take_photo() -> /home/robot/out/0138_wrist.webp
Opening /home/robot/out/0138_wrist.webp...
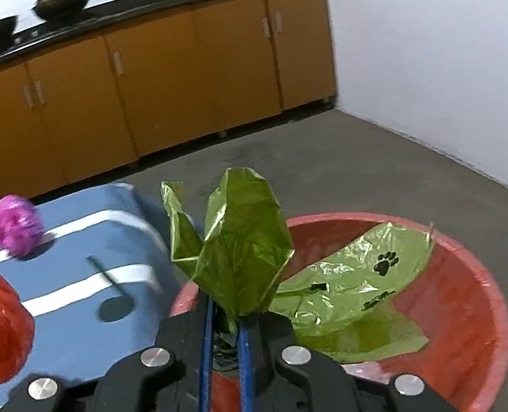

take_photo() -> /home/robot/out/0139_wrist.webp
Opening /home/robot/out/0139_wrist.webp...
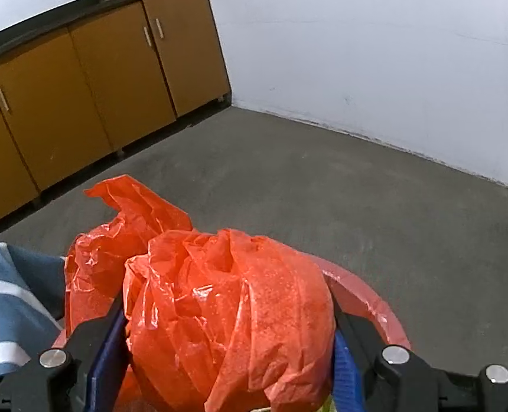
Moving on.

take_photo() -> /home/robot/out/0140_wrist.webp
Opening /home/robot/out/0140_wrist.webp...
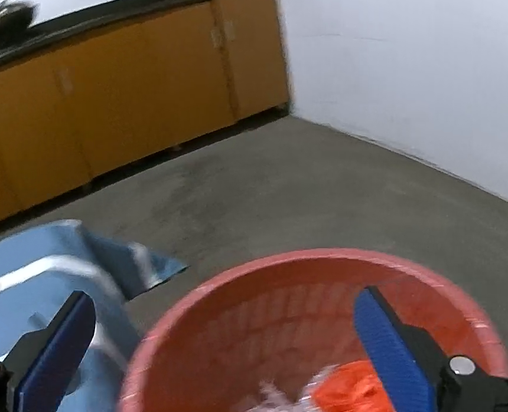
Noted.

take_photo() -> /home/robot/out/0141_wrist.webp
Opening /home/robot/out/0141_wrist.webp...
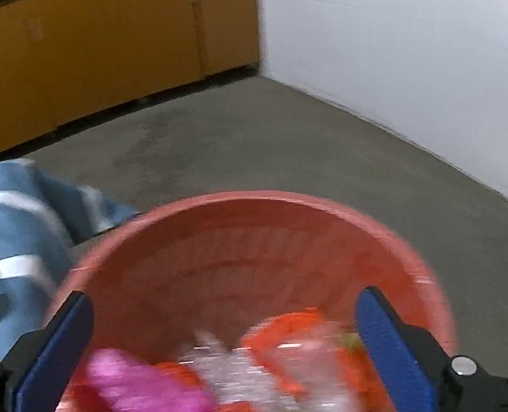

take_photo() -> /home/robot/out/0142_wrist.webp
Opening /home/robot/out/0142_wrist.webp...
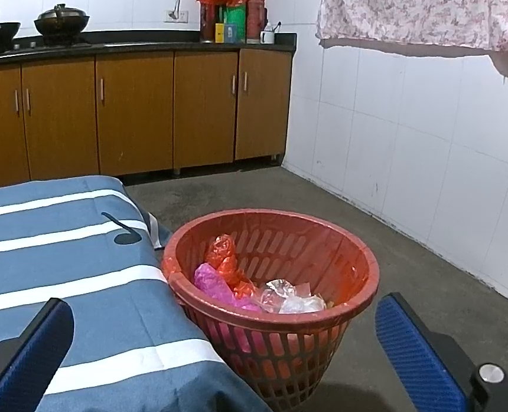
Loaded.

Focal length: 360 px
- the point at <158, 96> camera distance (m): 1.81
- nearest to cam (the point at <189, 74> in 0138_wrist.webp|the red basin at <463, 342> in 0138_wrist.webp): red basin at <463, 342> in 0138_wrist.webp
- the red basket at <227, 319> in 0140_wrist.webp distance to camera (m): 0.33
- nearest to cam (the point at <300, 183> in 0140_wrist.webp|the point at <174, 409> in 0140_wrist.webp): point at <174, 409> in 0140_wrist.webp
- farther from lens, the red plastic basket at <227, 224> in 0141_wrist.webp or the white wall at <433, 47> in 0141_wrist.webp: white wall
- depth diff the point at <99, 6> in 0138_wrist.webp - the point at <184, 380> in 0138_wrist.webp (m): 1.65
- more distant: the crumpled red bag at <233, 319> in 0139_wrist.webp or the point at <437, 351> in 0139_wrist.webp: point at <437, 351> in 0139_wrist.webp
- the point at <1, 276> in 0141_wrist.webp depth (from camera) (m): 0.25
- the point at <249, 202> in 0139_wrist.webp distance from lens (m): 1.27
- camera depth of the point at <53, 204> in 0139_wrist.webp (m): 1.53
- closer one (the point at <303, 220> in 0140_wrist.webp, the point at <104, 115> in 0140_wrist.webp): point at <303, 220> in 0140_wrist.webp
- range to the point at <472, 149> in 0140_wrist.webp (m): 1.18
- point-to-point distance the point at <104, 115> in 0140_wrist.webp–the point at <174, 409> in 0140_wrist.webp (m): 1.51
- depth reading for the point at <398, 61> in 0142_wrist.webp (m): 1.46
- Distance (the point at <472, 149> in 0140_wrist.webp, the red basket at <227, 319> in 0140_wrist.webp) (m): 1.23
